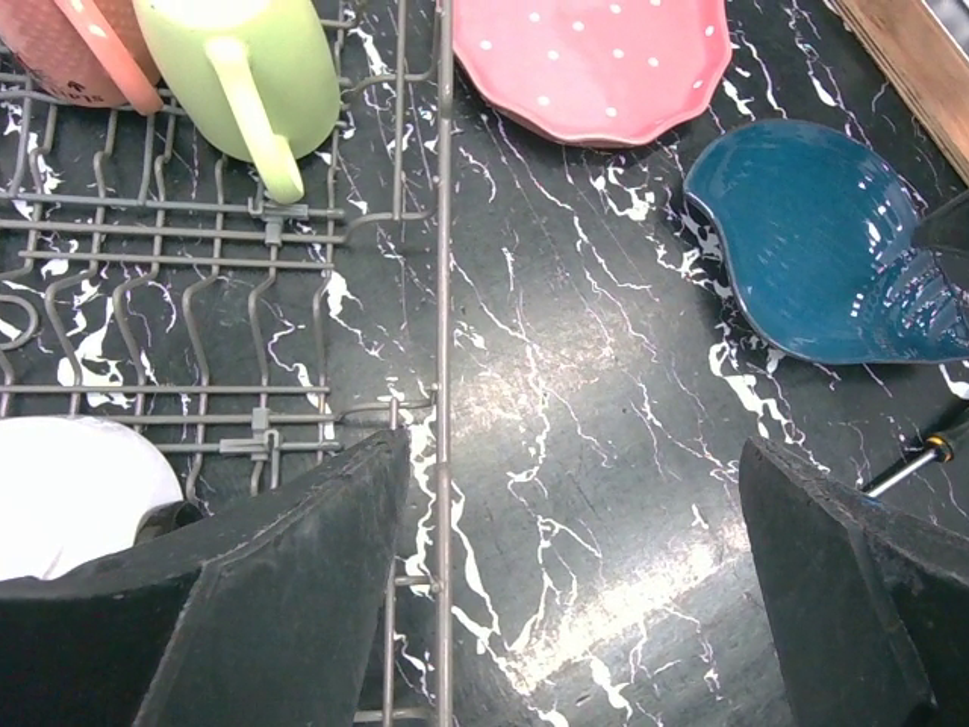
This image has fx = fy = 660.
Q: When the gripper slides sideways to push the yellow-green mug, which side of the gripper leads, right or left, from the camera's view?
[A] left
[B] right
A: [A] left
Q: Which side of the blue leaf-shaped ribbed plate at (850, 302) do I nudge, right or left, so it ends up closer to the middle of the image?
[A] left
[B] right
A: [B] right
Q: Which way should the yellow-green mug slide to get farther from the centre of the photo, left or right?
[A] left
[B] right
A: [A] left
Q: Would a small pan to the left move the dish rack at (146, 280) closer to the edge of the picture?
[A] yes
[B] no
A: [B] no
